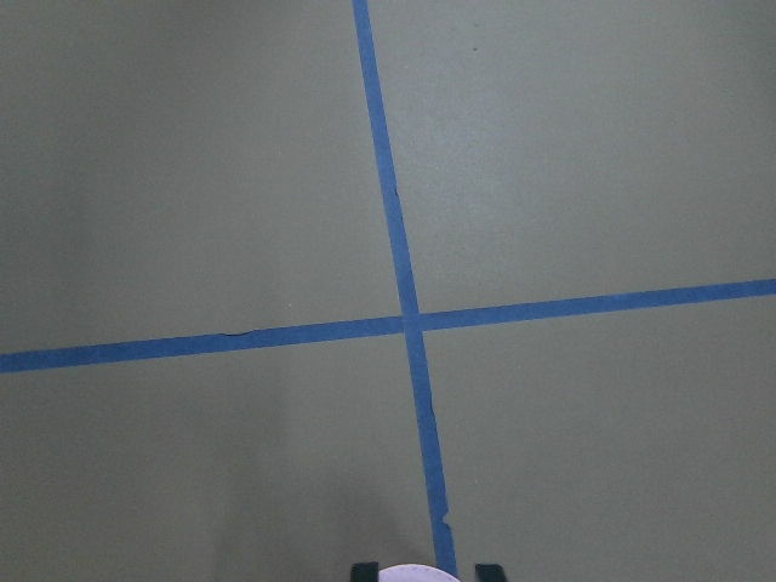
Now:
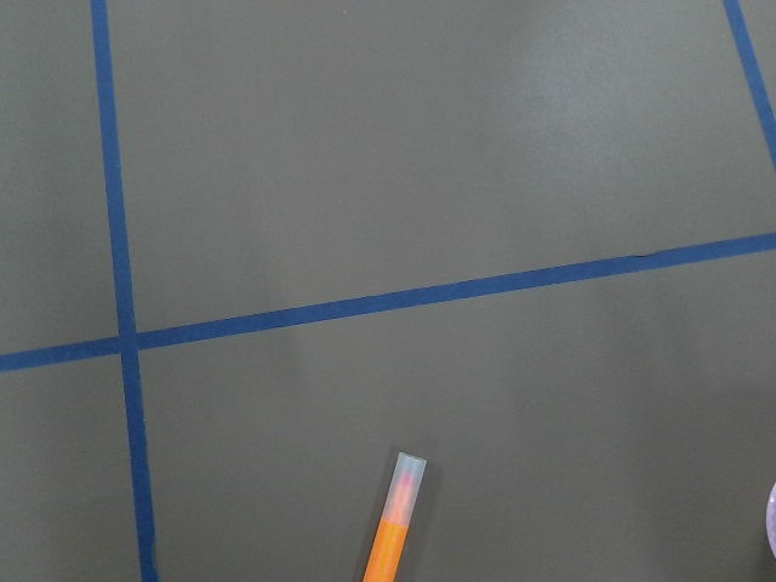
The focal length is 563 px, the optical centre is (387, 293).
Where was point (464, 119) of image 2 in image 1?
[69, 180]
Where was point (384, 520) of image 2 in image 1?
out of view
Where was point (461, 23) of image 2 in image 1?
[89, 87]
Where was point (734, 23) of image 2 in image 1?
[371, 112]
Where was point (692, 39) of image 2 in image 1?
[327, 123]
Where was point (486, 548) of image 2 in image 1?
out of view
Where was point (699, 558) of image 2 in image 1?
out of view
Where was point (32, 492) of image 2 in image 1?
out of view
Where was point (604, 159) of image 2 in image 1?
[212, 231]
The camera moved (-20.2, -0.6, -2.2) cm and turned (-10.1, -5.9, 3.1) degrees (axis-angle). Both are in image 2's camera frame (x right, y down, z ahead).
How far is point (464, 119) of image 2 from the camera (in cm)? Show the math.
In image 1: (69, 180)
Lens distortion: small
With the camera's turn undone = (69, 180) rotated by (10.1, 5.9, -3.1) degrees = (120, 97)
Parallax in x = 120 - 464 = -344 px
Pixels from centre = 120 - 387 = -267 px
Depth = (focal length * move right - pixels from centre * move ahead) / parallax = (563 * (-20.2) - (-267) * (-2.2)) / (-344) = (-11372.6 - 587.4) / (-344) = -11960 / (-344) = 34.8 cm
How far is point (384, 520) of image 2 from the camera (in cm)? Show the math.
In image 1: out of view, so can't triangulate
Estimated depth ≈ 30.1 cm
